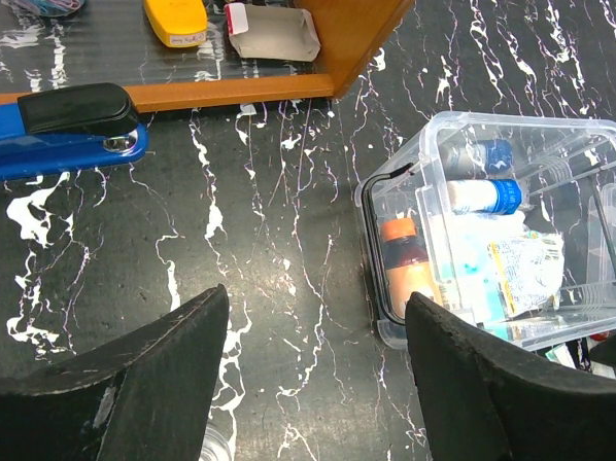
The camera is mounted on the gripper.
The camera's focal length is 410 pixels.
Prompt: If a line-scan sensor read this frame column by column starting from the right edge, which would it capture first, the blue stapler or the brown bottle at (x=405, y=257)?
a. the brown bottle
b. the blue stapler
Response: a

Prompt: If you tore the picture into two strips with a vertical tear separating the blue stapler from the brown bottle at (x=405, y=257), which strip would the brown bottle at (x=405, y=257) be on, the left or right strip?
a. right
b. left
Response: a

